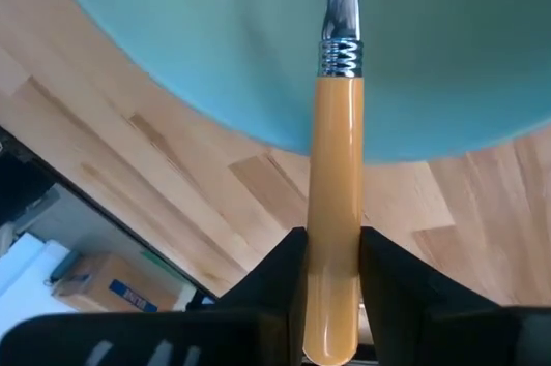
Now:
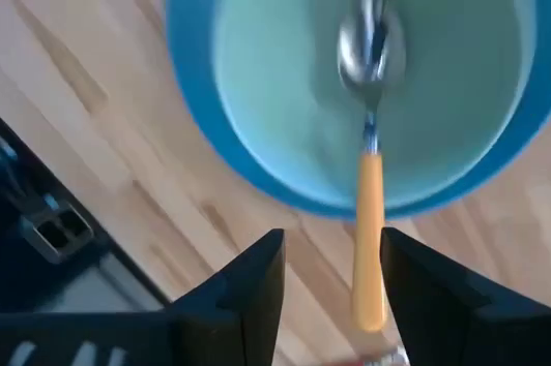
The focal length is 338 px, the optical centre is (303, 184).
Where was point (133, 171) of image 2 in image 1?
[23, 65]
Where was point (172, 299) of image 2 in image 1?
[125, 222]
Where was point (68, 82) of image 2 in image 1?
out of view
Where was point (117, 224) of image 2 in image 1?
[32, 135]
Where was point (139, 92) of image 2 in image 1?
out of view
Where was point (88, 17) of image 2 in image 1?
out of view
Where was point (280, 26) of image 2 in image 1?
out of view
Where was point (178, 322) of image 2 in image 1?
on the gripper
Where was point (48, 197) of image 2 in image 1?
out of view
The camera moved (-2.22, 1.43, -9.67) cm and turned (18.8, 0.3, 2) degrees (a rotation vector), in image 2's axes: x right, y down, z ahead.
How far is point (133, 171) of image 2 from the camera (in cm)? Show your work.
In image 1: (23, 65)
Lens distortion: small
Without the rotation = (23, 65) rotated by (-18.8, -0.3, -2) degrees = (33, 189)
Parallax in x = 33 - 133 = -100 px
Pixels from centre = 33 - 303 = -270 px
Depth = (focal length * move right - pixels from centre * move ahead) / parallax = (338 * (-2.22) - (-270) * (-9.67)) / (-100) = (-750.36 - 2610.9) / (-100) = -3361.26 / (-100) = 33.6 cm
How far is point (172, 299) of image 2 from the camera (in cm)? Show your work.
In image 1: (125, 222)
Lens distortion: small
Without the rotation = (125, 222) rotated by (-18.8, -0.3, -2) degrees = (108, 351)
Parallax in x = 108 - 172 = -64 px
Pixels from centre = 108 - 303 = -195 px
Depth = (focal length * move right - pixels from centre * move ahead) / parallax = (338 * (-2.22) - (-195) * (-9.67)) / (-64) = (-750.36 - 1885.65) / (-64) = -2636.01 / (-64) = 41.2 cm
